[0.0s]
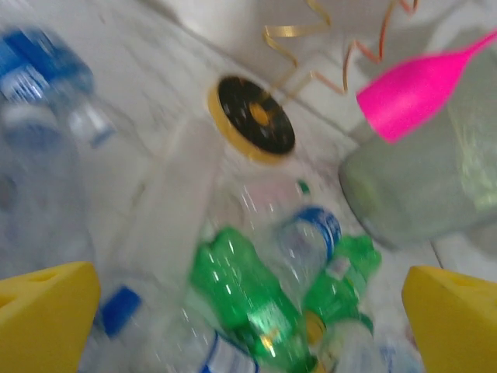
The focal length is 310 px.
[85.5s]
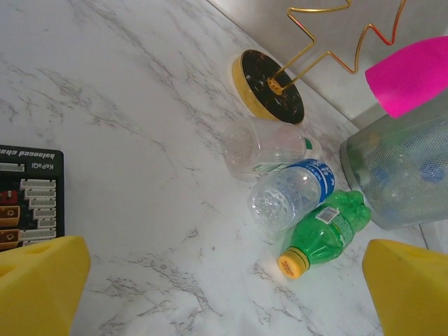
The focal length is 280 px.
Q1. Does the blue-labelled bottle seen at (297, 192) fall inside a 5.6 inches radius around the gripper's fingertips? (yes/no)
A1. no

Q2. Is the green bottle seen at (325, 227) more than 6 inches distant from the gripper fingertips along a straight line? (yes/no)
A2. yes

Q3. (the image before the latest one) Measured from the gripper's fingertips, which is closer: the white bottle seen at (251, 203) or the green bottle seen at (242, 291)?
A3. green bottle

